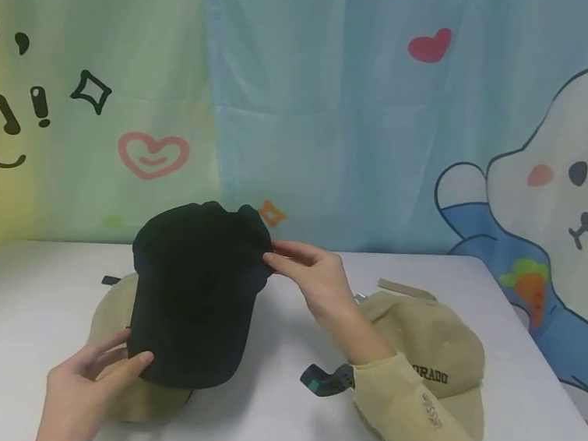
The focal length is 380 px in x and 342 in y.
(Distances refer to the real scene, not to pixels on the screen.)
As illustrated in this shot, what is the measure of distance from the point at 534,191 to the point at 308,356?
0.455 metres

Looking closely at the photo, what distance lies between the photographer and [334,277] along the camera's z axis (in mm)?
475

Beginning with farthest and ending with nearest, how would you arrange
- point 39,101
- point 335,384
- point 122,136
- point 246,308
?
point 122,136 → point 39,101 → point 246,308 → point 335,384

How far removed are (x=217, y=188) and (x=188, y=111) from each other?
0.165 metres

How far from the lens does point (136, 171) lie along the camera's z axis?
0.658 m

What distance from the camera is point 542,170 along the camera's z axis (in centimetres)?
63.6

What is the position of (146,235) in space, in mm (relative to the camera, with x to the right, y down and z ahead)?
(-194, 23, 491)

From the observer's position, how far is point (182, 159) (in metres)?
0.669

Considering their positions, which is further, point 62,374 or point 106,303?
point 106,303

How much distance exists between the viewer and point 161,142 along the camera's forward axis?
0.636 meters

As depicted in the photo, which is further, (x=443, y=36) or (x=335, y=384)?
(x=443, y=36)

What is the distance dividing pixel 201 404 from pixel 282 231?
0.358 m

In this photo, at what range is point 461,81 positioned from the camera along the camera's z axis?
58.6cm

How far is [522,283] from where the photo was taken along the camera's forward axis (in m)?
0.766

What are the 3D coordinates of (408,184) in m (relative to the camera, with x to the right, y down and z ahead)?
(0.199, -0.072, 0.700)

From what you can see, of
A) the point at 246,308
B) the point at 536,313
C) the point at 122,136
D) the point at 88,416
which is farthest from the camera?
the point at 536,313

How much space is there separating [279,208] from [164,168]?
0.226 metres

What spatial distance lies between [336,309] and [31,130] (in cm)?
57.0

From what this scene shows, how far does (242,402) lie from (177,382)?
129 mm

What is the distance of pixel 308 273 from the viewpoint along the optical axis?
474mm

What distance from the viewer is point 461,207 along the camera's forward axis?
762mm

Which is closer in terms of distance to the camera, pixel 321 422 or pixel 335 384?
pixel 335 384

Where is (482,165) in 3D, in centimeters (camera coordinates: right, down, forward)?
(31.0, -10.1, 67.3)
